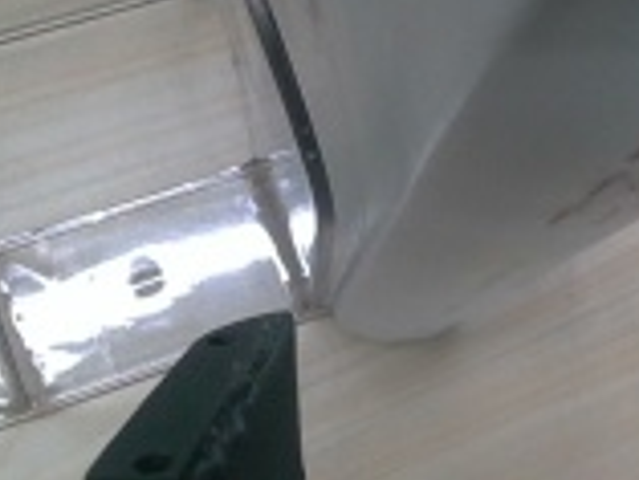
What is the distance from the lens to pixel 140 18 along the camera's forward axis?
263 millimetres

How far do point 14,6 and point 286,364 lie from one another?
0.195 m

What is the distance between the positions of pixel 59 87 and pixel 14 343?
0.071 metres

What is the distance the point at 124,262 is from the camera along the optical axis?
25.0cm

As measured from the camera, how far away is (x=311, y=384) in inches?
9.72

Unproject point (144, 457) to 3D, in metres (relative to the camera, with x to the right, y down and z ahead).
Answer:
(-0.014, 0.018, 0.075)

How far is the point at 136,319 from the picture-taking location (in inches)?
9.72

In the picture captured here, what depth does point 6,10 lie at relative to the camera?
26.2 cm

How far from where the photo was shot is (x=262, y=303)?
24.9cm

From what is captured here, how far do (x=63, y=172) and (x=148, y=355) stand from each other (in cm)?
5.5

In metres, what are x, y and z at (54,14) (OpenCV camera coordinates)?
(-0.071, -0.061, 0.262)

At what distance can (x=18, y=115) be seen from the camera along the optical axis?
256mm

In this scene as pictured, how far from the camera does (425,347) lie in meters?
0.249

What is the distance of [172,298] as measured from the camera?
0.814ft

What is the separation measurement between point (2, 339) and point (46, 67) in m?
0.075

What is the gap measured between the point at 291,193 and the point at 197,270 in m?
0.034

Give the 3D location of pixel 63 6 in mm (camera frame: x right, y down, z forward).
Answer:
(-69, -63, 263)
